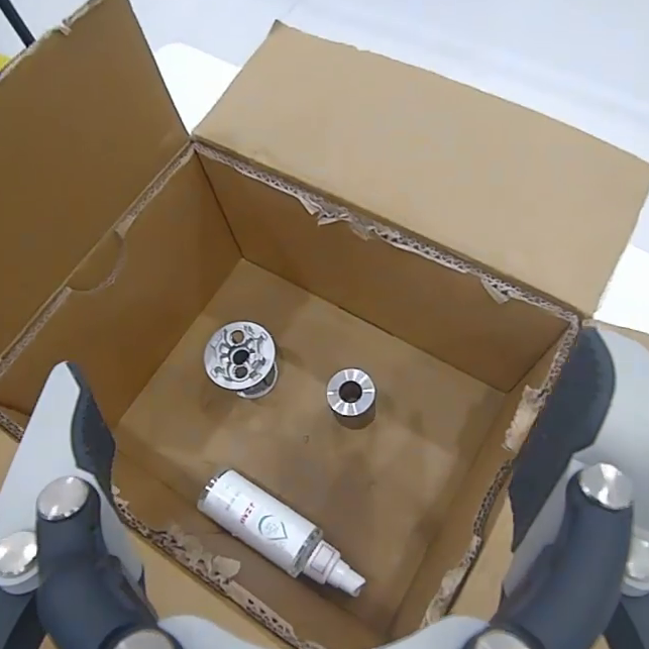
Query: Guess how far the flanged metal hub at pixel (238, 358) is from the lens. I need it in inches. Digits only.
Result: 15.6
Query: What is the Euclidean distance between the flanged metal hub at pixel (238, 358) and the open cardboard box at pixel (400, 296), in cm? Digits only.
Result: 13.9
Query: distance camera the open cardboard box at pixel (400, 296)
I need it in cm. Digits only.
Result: 38.1
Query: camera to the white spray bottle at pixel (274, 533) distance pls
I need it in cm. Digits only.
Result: 35.2
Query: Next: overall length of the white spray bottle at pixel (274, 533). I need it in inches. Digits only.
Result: 5.3
